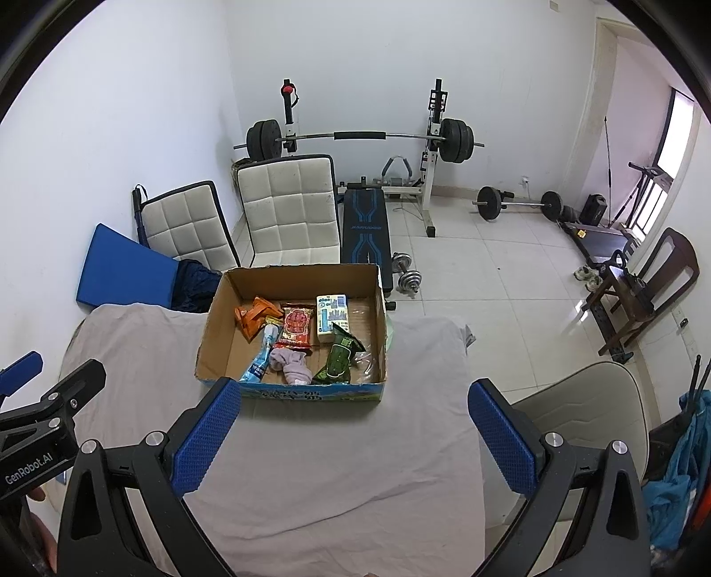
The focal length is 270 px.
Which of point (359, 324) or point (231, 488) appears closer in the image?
point (231, 488)

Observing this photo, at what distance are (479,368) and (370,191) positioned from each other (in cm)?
125.4

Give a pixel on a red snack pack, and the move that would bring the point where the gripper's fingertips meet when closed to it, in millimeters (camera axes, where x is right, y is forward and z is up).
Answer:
(297,326), offset (-101, 336, -14)

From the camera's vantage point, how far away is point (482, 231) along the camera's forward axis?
1.697m

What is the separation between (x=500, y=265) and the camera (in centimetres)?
149.2

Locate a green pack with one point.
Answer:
[339, 357]

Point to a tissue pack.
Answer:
(331,315)

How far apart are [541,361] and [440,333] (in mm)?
1014

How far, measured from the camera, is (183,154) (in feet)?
3.166

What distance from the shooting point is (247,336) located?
46.7cm

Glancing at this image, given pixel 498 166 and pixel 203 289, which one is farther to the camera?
pixel 498 166

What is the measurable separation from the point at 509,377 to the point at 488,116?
1659 millimetres

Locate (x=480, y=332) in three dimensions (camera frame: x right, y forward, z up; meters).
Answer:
(0.597, 1.195, -0.166)

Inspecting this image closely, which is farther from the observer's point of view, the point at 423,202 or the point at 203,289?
the point at 423,202

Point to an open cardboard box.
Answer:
[218,320]

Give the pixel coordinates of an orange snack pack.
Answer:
(254, 315)

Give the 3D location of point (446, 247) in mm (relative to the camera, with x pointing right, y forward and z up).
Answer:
(561, 1584, 310)

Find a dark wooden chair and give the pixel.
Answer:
(665, 279)

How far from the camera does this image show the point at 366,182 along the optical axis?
1.829 m

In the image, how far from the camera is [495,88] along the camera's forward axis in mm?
1233

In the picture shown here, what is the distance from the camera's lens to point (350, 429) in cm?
35.2

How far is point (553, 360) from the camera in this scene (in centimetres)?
107.7

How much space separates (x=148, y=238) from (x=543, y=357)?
180.9 cm
